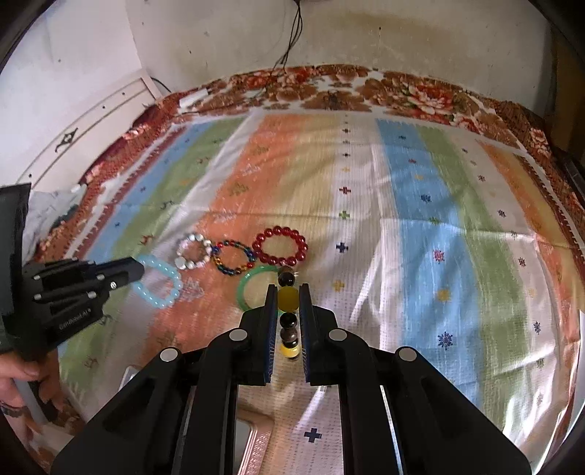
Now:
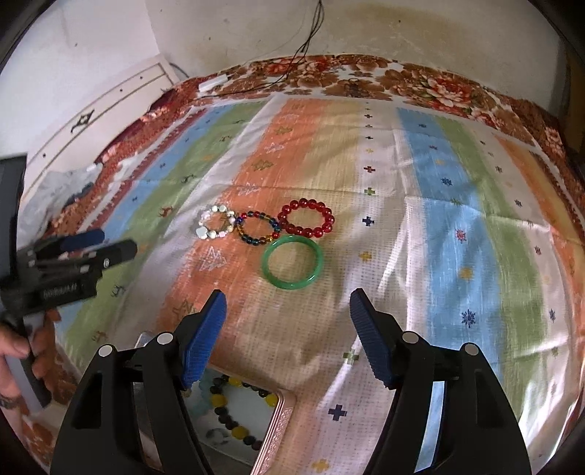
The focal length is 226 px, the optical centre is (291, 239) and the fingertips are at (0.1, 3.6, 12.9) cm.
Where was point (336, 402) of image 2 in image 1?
[311, 426]
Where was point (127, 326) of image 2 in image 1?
[115, 354]
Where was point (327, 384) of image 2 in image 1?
[301, 409]
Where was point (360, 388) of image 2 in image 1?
[333, 413]
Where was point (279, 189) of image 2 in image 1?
[253, 216]
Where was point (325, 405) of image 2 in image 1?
[301, 429]
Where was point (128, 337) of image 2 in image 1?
[117, 365]
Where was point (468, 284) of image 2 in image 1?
[446, 306]
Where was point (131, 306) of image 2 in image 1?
[117, 335]
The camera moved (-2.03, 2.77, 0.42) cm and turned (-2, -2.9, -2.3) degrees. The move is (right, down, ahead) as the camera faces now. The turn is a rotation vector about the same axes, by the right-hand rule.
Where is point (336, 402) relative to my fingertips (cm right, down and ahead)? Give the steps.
Same point in image 1: (311, 426)
Lens distortion: too large to triangulate
Depth ≈ 16.1 cm
Right of the camera ≈ 4.0 cm
Down from the camera ≈ 14.8 cm
From the fingertips = (right, down, depth) - fingertips = (4.0, 14.8, 16.1) - (0.1, 3.6, 12.9) = (3.9, 11.2, 3.2) cm
Is that point where the fingertips would close? no
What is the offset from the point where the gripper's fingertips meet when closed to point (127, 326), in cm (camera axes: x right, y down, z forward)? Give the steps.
Same point in image 1: (115, 354)
Lens distortion: too large to triangulate
Depth ≈ 22.7 cm
Right of the camera ≈ -22.3 cm
Down from the camera ≈ 11.7 cm
From the fingertips = (right, down, depth) - fingertips = (-22.3, 11.7, 22.7) - (0.1, 3.6, 12.9) = (-22.4, 8.1, 9.8) cm
Is that point where the fingertips would close? no
